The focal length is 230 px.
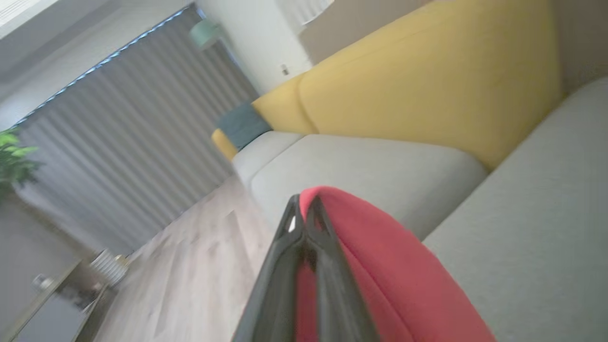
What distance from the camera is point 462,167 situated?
0.602 m

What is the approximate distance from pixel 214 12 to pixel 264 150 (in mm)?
2046

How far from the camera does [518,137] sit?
22.88 inches

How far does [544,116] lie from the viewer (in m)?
0.583

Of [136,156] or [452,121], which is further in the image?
[136,156]

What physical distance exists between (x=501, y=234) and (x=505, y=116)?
1.211 ft

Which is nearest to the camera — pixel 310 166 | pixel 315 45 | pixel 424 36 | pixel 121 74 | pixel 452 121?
pixel 424 36

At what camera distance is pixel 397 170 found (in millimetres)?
677

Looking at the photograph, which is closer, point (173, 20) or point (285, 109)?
point (285, 109)

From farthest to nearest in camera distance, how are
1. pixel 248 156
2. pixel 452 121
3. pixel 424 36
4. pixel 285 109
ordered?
pixel 248 156 → pixel 285 109 → pixel 452 121 → pixel 424 36

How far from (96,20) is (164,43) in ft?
2.397

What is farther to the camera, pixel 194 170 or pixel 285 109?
pixel 194 170

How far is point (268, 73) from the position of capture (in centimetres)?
259.6

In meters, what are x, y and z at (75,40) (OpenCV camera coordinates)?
(-2.706, -1.666, 2.578)

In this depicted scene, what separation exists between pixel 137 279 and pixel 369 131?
268.1cm

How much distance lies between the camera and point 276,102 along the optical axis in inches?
75.58

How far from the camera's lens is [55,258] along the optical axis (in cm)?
229.4

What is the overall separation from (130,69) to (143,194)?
163.9 centimetres

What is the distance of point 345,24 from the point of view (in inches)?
47.18

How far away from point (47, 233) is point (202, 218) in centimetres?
164.3

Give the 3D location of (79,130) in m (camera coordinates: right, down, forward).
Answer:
(-2.809, -0.626, 2.782)

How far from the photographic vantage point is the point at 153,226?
3307 mm

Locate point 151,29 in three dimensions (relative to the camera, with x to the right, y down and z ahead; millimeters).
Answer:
(-1933, -1925, 2843)
